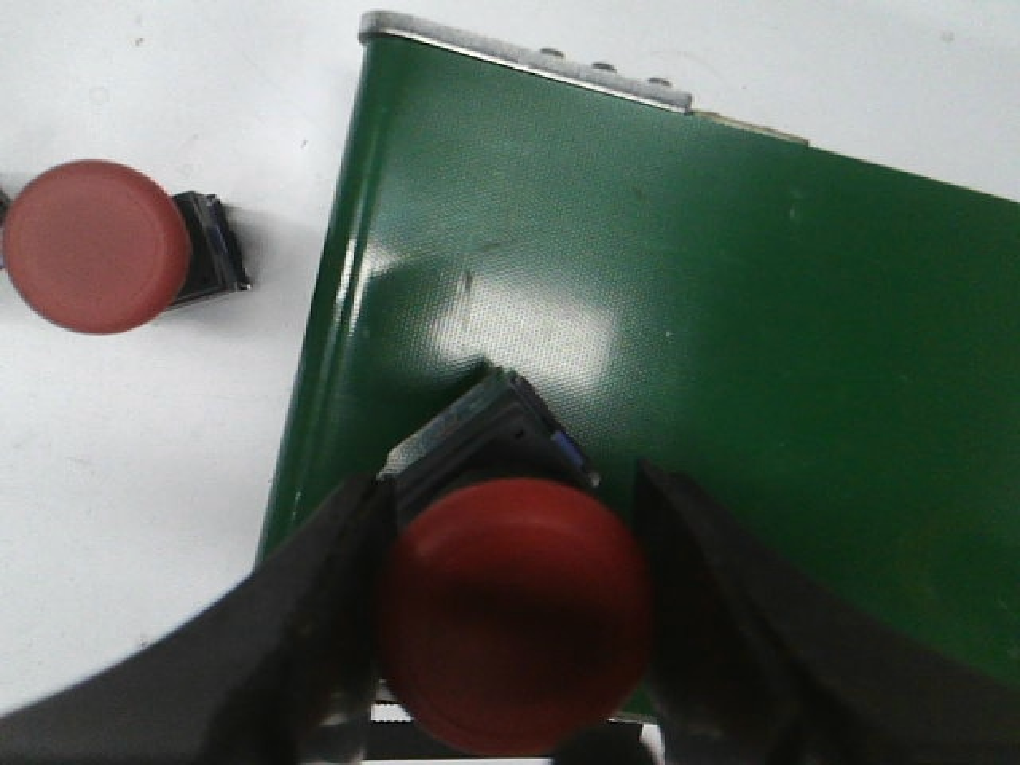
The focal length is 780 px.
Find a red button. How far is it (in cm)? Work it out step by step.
Position in the image: (98, 247)
Endpoints: (97, 161), (97, 332)
Size in pixels = 332 - 161 = 171 px
Actual size ≈ 3.8 cm
Distance = focal length × actual size / size in pixels = 780 × 3.8 / 171 = 17.3 cm
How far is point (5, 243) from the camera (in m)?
0.173
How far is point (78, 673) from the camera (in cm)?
24.9
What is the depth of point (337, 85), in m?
0.249
